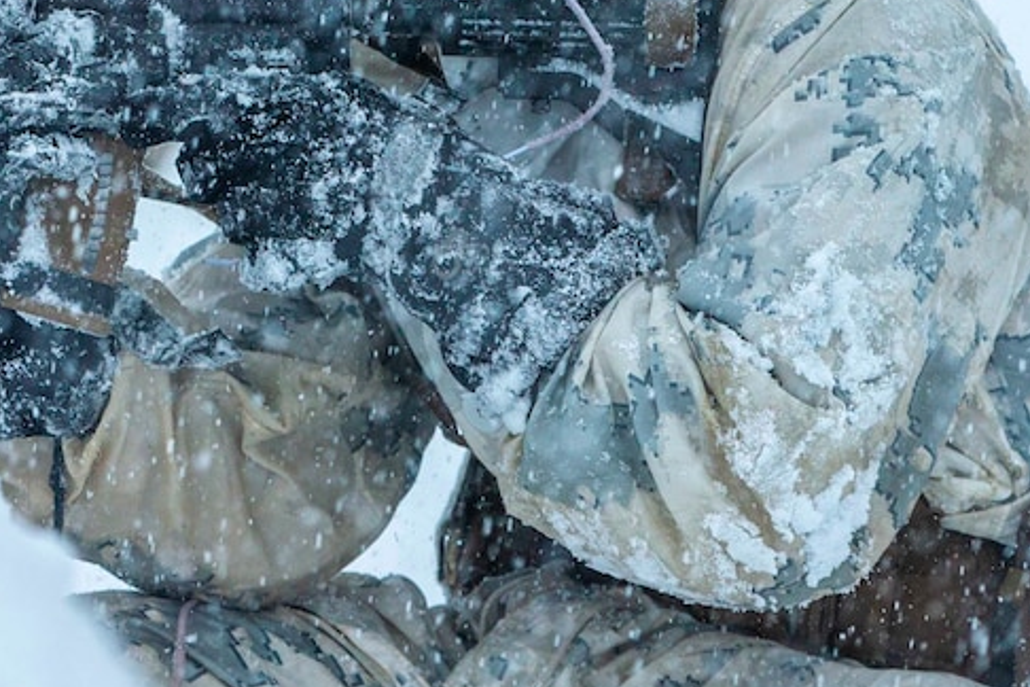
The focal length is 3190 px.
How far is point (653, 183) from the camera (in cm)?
234.6
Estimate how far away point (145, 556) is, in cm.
248.7
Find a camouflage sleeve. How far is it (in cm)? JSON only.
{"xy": [804, 287], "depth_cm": 212.1}
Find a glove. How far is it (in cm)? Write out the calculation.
Position in the image: (414, 227)
Endpoints: (193, 130), (598, 310)
Apparent size = √((598 − 193)² + (310 − 130)²) = 443 px
Physical size ≈ 31.4 cm
Depth = focal length × physical size ÷ apparent size = 3190 × 31.4 ÷ 443 = 226.1 cm
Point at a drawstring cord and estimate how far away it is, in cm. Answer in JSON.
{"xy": [600, 75], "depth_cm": 231.6}
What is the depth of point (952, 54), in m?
2.190
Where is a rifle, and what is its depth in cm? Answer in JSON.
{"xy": [134, 3], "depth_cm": 231.7}
